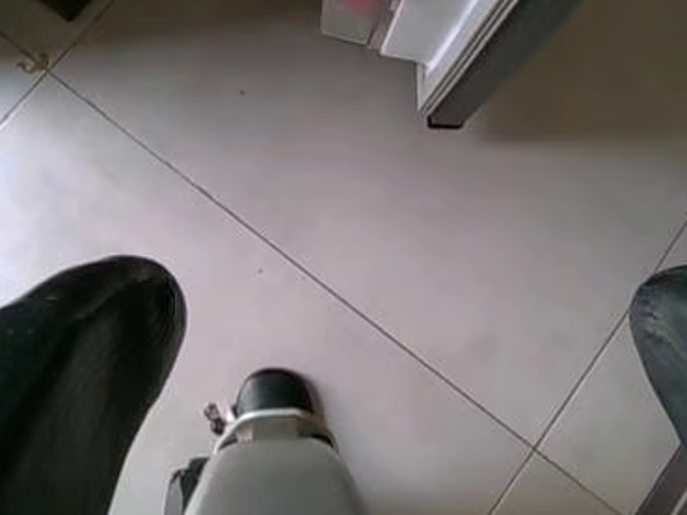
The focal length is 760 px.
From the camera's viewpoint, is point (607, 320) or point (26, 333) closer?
point (26, 333)

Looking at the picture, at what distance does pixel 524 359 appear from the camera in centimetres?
70.1

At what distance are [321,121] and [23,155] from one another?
27.4 cm

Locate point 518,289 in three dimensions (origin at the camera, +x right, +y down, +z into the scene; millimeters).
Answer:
(164, 29, 708)

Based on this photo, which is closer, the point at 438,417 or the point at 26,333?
the point at 26,333

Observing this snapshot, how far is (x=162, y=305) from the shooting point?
0.333 ft

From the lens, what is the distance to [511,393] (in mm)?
700

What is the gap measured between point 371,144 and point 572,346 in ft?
0.877

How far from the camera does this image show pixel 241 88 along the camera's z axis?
69.1 centimetres

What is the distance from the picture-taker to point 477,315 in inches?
27.61

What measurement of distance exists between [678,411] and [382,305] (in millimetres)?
600

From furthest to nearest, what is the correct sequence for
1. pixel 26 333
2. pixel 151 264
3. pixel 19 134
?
pixel 19 134
pixel 151 264
pixel 26 333

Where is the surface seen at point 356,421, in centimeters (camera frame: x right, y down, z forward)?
(1.1, 14.7, 68.4)

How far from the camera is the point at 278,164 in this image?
0.692 m

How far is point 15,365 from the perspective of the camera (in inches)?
2.65

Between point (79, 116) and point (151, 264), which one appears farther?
point (79, 116)

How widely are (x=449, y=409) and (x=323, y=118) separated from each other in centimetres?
29.4

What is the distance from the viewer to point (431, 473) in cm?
68.4

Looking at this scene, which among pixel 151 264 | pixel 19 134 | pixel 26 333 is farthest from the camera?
pixel 19 134

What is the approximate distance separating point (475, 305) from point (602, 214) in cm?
16.2

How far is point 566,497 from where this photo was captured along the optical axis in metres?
0.700

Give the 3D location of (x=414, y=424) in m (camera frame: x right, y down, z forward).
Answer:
(0.064, 0.152, 0.691)

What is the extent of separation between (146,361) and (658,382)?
0.067m
